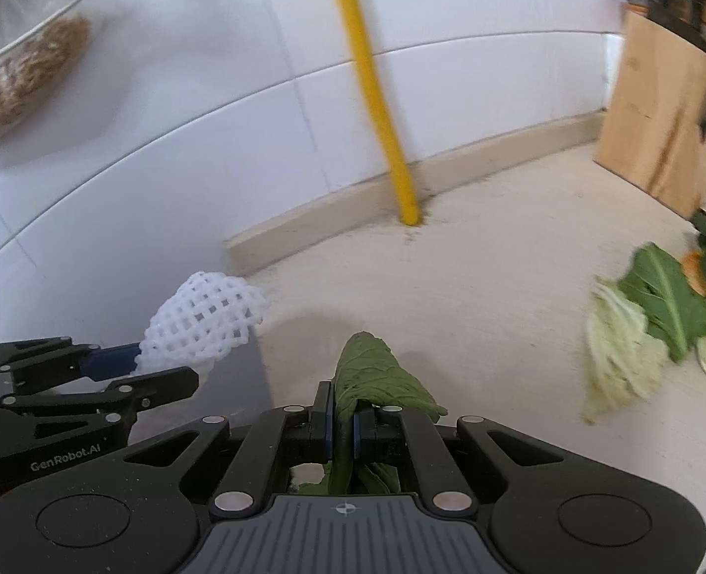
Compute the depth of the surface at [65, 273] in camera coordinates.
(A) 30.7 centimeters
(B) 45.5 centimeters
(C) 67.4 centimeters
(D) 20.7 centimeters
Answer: A
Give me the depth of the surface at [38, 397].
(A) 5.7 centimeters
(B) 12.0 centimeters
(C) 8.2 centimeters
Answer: B
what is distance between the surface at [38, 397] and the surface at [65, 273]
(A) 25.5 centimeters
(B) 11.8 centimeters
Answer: A
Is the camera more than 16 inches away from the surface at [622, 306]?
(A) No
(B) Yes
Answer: A
